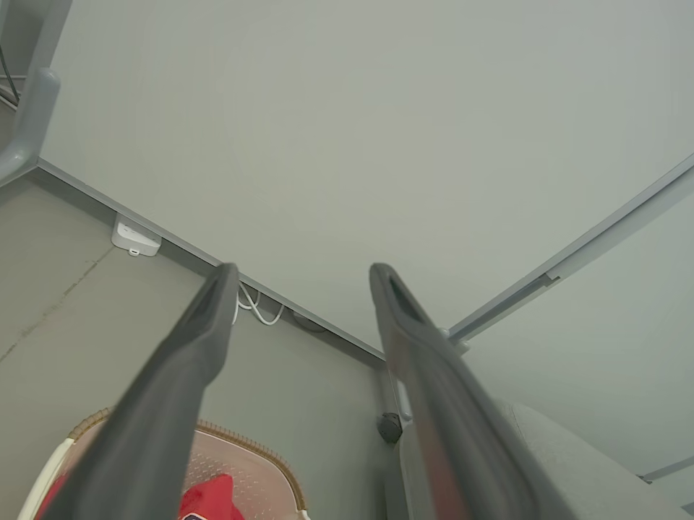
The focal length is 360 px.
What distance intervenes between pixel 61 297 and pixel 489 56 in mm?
775

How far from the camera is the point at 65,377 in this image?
1.546 ft

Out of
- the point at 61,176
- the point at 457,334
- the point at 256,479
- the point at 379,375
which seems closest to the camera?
the point at 256,479

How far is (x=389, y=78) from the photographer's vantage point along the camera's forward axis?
54.6 cm

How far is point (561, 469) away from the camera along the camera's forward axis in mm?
535

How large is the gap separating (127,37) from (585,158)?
30.72 inches

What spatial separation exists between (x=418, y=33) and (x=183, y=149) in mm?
423

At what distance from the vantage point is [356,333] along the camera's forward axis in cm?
88.6

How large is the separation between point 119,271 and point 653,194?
102.9cm

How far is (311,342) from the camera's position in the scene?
0.893 metres

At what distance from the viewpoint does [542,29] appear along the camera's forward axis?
1.706ft

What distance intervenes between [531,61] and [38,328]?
2.777 ft

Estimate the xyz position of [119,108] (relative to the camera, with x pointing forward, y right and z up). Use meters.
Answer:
(0.545, -0.377, 0.253)

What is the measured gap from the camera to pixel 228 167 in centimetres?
61.6

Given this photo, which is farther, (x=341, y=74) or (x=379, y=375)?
(x=379, y=375)

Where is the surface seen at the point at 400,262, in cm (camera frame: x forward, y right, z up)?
(75.9, 11.2, -0.5)

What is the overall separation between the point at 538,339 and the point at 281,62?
2.804ft

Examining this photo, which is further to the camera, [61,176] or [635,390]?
[635,390]

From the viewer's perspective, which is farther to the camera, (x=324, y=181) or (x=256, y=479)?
(x=324, y=181)

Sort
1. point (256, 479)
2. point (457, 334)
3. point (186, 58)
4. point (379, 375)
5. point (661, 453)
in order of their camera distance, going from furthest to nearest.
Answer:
point (661, 453) > point (379, 375) > point (457, 334) > point (186, 58) > point (256, 479)

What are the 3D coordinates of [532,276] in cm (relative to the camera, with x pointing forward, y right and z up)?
(80.1, 40.1, -3.6)

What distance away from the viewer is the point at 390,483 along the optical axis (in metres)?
0.671

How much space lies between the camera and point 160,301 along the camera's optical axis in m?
0.665
